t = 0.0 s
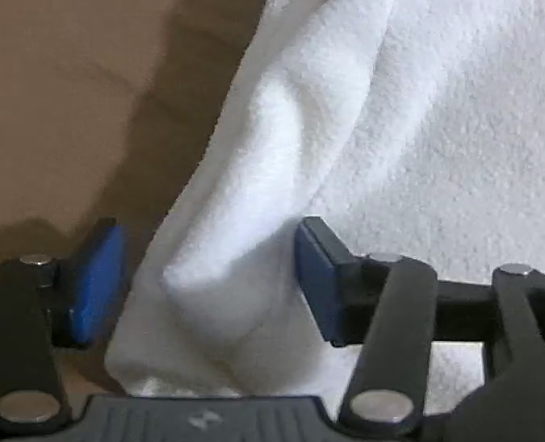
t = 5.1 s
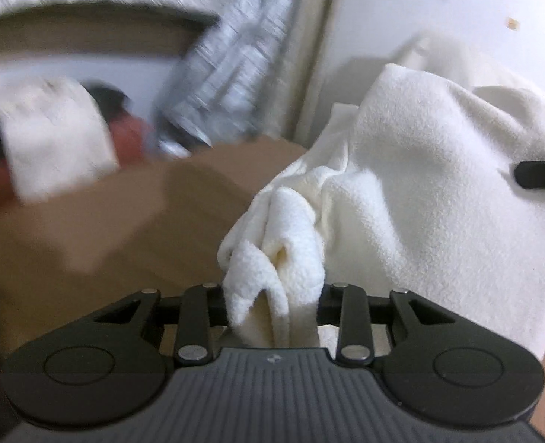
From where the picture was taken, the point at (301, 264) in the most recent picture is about 4.2 in away.
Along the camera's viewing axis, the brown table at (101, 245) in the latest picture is 12.1 in out.
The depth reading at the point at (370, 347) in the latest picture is 2.5 in.
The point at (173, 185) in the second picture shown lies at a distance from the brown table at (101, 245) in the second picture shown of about 7.5 in.
